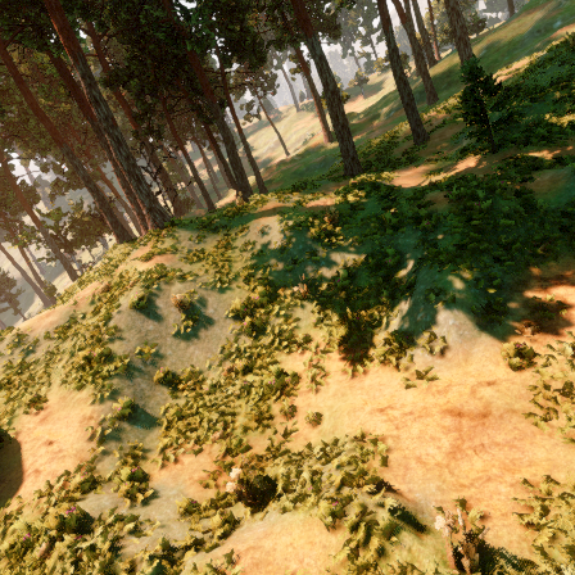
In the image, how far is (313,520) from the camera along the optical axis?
6.67 meters

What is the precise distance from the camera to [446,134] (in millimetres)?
21397

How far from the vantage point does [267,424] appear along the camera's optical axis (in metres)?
10.2

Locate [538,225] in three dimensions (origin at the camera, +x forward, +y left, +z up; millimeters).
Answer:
(10502, -6322, 1629)

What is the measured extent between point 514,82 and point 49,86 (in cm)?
4149

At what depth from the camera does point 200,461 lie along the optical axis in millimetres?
10062

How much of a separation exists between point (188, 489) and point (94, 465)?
267 centimetres

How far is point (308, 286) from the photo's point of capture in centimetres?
1362

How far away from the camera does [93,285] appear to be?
632 inches

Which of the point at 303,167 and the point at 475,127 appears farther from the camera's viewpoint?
the point at 303,167

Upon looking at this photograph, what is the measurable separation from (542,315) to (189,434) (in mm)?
8627

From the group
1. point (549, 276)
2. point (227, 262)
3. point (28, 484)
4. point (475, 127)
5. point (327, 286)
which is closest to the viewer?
point (549, 276)

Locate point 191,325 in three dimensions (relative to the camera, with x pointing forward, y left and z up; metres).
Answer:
(13.59, 3.17, -1.17)

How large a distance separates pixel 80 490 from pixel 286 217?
10.6 metres

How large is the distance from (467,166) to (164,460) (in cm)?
1447

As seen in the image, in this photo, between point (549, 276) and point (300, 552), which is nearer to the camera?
point (300, 552)

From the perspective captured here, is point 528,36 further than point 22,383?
Yes

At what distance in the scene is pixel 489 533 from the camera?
5.83 metres

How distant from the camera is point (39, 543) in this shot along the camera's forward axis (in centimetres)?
799

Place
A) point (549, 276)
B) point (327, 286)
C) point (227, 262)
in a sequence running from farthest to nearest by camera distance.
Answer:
point (227, 262) > point (327, 286) > point (549, 276)

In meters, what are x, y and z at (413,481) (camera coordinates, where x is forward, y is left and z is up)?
(6.99, -1.99, -3.04)

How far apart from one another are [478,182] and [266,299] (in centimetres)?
743

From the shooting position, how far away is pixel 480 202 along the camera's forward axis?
1119 centimetres
